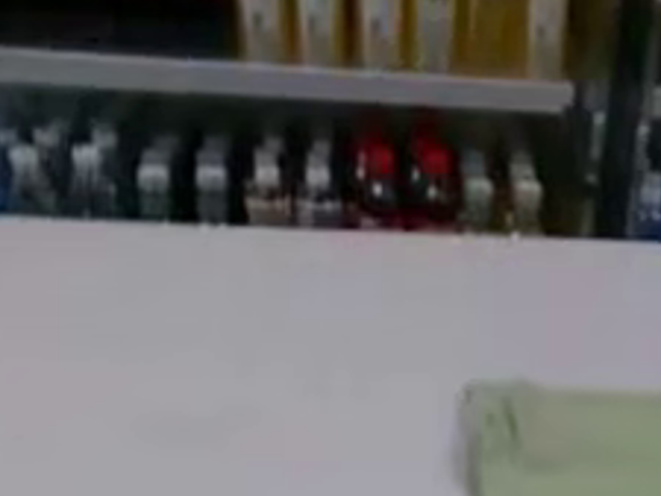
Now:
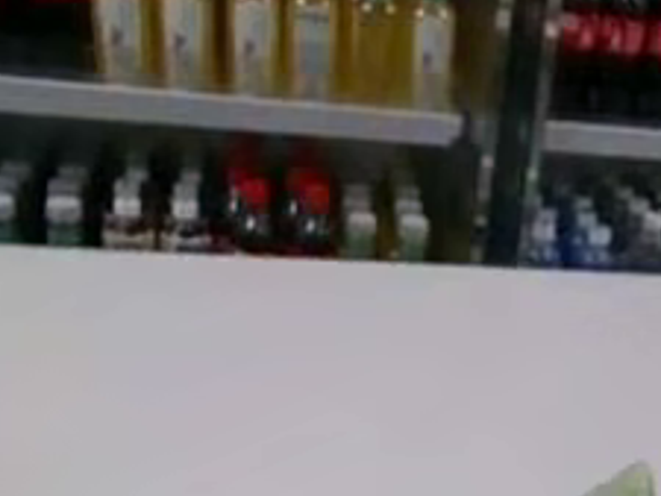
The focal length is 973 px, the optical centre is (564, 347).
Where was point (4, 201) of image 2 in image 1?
[160, 172]
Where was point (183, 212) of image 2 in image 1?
[316, 179]
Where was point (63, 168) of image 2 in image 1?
[208, 140]
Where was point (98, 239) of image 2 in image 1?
[241, 205]
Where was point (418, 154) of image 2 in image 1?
[533, 121]
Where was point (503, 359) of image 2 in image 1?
[614, 322]
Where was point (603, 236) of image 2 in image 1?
out of view
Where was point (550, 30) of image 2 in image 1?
out of view
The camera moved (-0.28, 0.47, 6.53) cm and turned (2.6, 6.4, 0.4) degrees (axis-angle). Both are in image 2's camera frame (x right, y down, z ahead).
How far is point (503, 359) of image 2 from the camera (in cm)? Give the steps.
In image 1: (614, 322)
Lens distortion: small
Without the rotation = (614, 322) rotated by (-2.6, -6.4, -0.4) degrees = (505, 366)
Disparity in y = 366 − 359 = 7 px, too small to triangulate
Depth by eye ≈ 48.2 cm
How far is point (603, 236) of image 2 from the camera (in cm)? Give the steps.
In image 1: out of view, so can't triangulate
Depth by eye ≈ 138.9 cm
